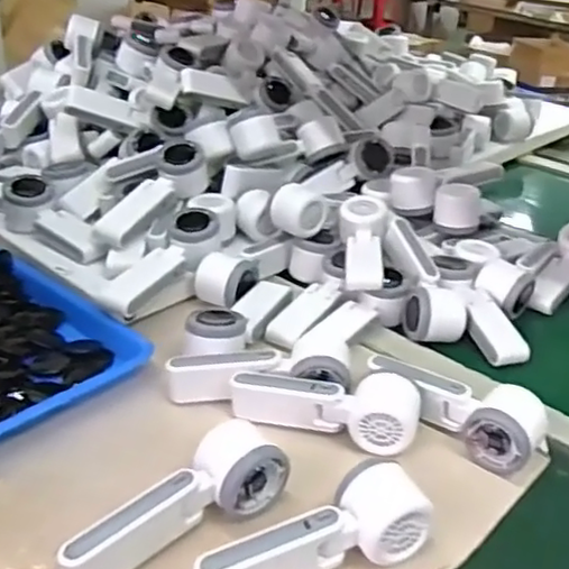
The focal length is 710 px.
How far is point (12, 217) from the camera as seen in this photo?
0.937 metres

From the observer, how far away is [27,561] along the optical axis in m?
0.539

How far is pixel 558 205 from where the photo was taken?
1.306m

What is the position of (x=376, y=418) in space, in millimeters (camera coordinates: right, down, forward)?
(80, 112, 603)

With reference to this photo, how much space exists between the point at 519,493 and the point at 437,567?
0.109 metres

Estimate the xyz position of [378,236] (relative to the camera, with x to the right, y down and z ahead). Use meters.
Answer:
(0.117, -0.059, 0.853)

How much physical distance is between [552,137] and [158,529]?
1219 mm

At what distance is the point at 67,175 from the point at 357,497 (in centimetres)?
64.0

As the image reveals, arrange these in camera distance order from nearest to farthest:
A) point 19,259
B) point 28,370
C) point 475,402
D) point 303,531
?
point 303,531 → point 475,402 → point 28,370 → point 19,259

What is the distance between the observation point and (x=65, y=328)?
2.625ft

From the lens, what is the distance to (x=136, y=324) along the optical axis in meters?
0.806

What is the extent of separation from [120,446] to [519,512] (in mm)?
338

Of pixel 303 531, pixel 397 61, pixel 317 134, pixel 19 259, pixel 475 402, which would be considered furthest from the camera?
pixel 397 61

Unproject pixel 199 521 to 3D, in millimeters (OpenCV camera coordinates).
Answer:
(-60, 175, 551)

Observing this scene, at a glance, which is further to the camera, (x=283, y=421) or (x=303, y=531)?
(x=283, y=421)

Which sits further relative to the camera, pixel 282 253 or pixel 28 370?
pixel 282 253

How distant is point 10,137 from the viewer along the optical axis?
1091 millimetres

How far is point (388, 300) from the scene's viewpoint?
0.782 metres

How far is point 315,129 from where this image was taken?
0.998 metres

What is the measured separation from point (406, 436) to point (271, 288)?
281mm

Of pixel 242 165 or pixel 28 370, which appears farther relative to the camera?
pixel 242 165

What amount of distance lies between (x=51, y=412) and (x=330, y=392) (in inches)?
9.73

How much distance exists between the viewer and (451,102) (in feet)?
4.031
